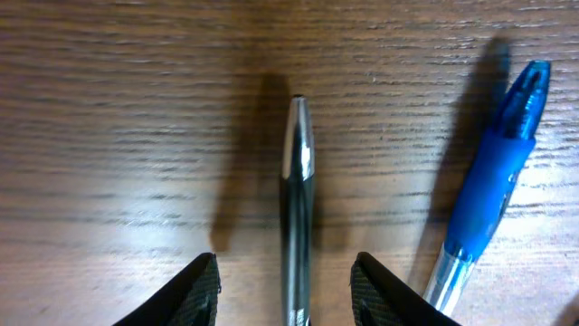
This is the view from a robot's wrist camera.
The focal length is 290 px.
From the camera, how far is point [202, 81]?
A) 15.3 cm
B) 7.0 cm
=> B
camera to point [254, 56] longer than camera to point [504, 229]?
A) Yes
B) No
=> B
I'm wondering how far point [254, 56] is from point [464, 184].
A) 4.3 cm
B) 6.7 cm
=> B
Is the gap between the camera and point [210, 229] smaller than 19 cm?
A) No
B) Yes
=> B
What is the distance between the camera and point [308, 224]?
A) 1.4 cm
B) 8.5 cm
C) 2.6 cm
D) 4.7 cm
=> B
